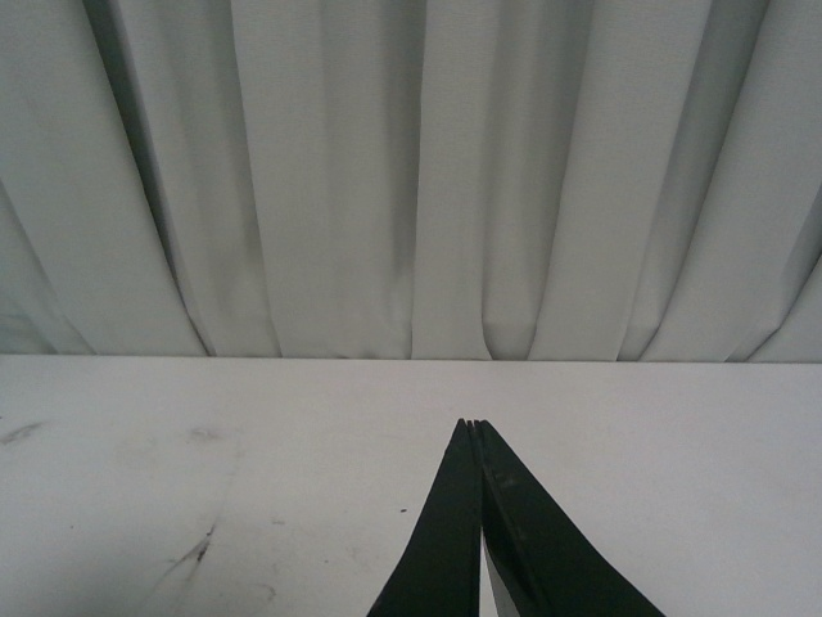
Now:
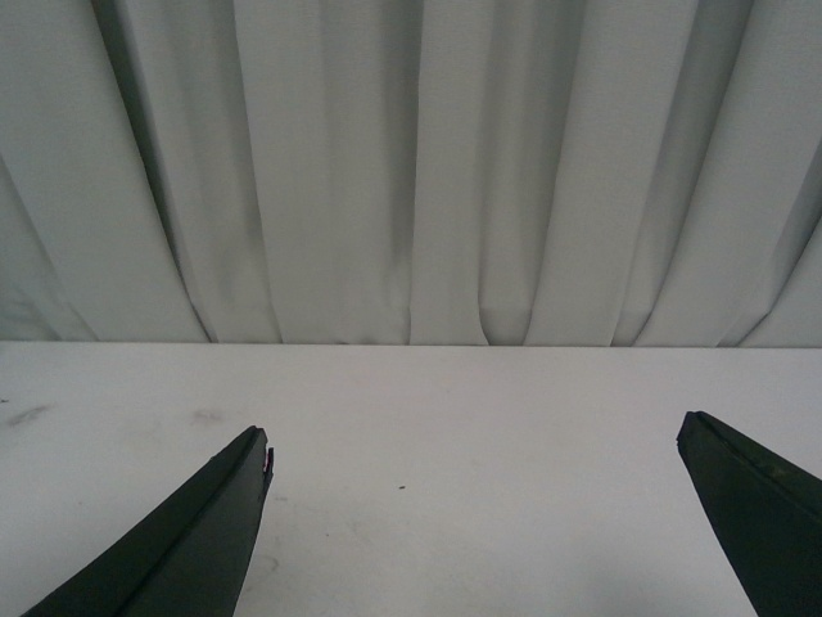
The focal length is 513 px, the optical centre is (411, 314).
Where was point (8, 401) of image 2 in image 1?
[1, 418]
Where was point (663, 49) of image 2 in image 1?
[672, 60]
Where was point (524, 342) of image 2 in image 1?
[529, 357]
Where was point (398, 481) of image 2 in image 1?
[399, 504]
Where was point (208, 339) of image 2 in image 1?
[206, 353]
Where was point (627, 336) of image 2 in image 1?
[633, 350]
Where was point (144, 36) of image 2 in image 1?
[139, 47]
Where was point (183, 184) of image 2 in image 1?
[179, 197]
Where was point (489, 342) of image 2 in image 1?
[493, 357]
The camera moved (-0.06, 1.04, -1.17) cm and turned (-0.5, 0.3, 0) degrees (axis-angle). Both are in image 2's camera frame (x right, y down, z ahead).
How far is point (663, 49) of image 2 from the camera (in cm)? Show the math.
Match in image 1: (672, 60)
Lens distortion: small
Without the rotation = (672, 60) rotated by (0.5, -0.3, 0) degrees = (670, 55)
Shift in x = 670 − 663 = 7 px, too small to triangulate
Estimated depth ≈ 37.4 cm
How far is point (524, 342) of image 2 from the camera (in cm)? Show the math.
Match in image 1: (529, 357)
Lens distortion: small
Without the rotation = (529, 357) rotated by (0.5, -0.3, 0) degrees = (526, 352)
Shift in y = 352 − 342 = 10 px
Pixels from centre = 352 − 314 = 38 px
Depth = (focal length × move down − pixels from centre × move ahead) ÷ shift = (513 × 1.04 − 38 × (-1.17)) ÷ 10 = (533.52 − (-44.46)) ÷ 10 = 577.98 ÷ 10 = 57.8 cm
